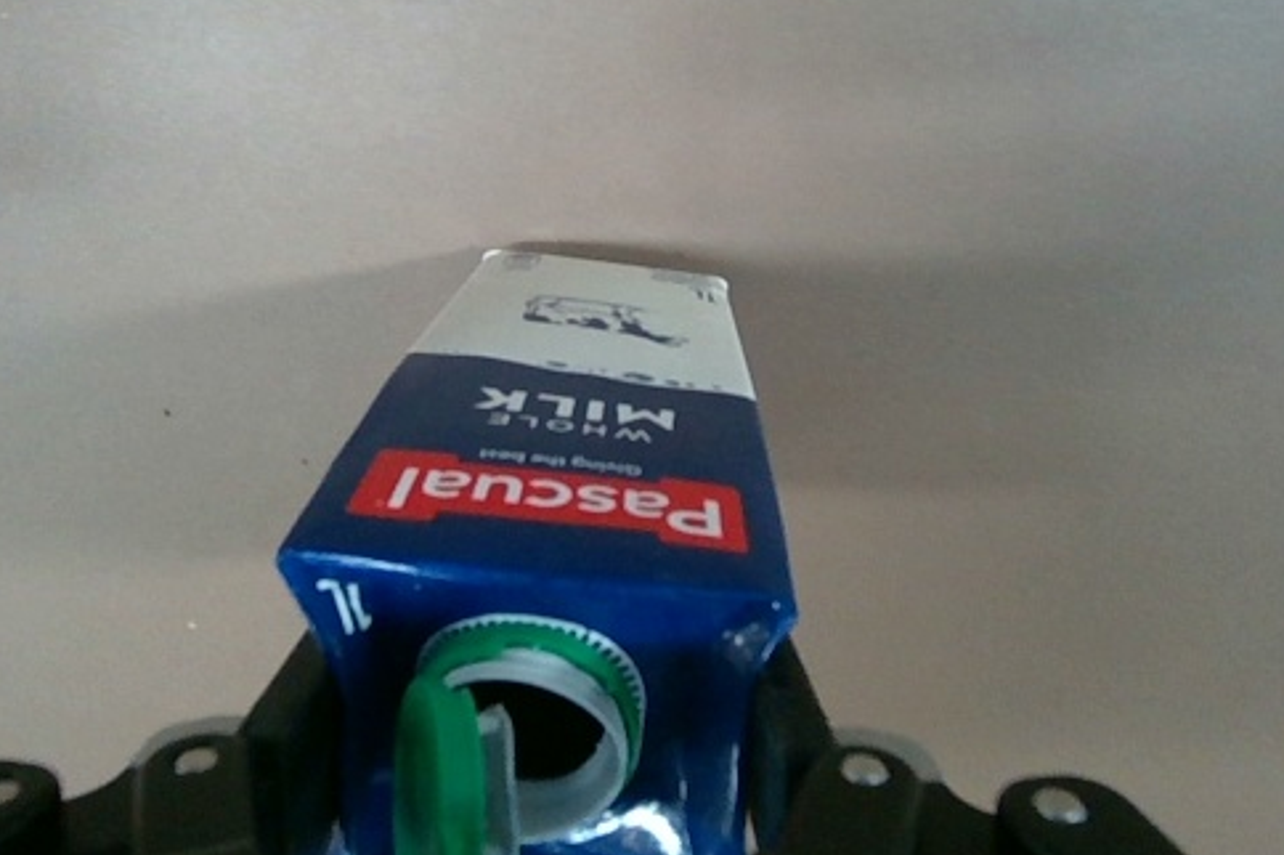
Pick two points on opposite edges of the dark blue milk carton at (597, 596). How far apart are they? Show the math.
Actual size: about 6.5 cm
Opposite edges: (298, 596), (791, 596)
Size in the image = 791 - 298 = 493 px
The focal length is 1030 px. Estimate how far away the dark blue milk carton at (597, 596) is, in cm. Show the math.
Distance from the camera = focal length * actual size / size in the image = 1030 * 6.5 / 493 = 13.6 cm
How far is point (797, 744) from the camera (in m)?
0.12
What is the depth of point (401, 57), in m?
0.31
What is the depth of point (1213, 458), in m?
0.34
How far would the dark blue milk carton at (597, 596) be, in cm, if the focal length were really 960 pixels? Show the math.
Distance from the camera = focal length * actual size / size in the image = 960 * 6.5 / 493 = 12.7 cm
